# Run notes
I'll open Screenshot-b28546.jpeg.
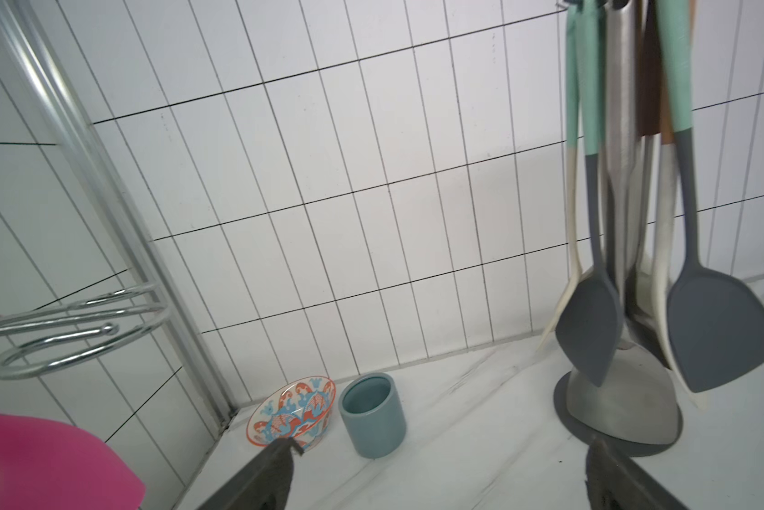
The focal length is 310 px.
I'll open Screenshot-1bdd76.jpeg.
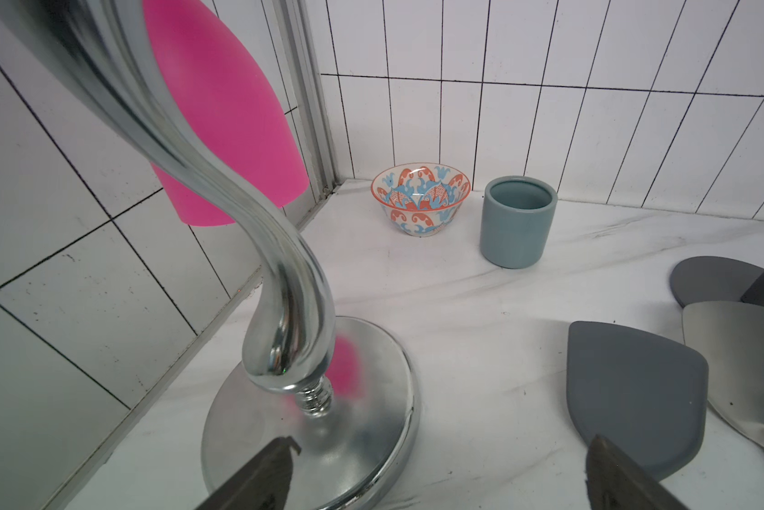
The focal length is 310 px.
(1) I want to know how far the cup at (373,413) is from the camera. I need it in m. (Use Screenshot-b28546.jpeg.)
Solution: 0.360 m
